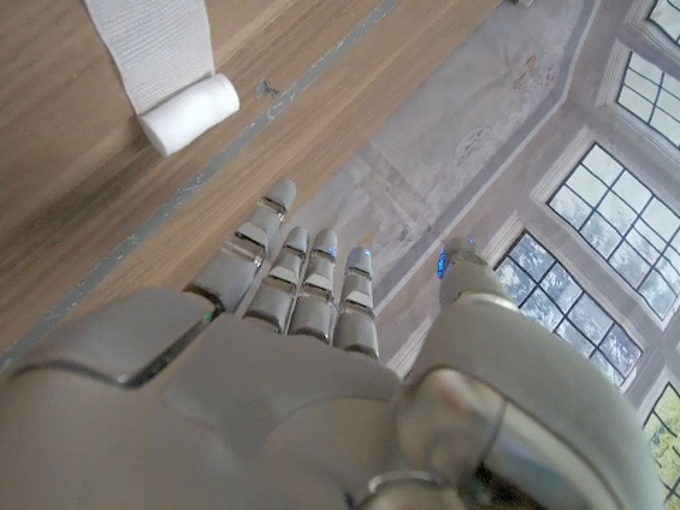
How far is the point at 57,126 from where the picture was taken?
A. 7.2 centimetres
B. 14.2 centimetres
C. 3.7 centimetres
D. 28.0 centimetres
B.
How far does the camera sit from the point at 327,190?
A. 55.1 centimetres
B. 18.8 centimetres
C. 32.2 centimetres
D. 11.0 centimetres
A.
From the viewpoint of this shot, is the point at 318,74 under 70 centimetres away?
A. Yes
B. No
A.
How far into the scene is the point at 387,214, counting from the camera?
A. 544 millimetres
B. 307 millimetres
A.
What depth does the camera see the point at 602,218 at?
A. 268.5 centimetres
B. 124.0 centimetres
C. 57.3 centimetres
C.
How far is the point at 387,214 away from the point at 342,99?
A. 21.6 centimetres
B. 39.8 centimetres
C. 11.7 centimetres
A.
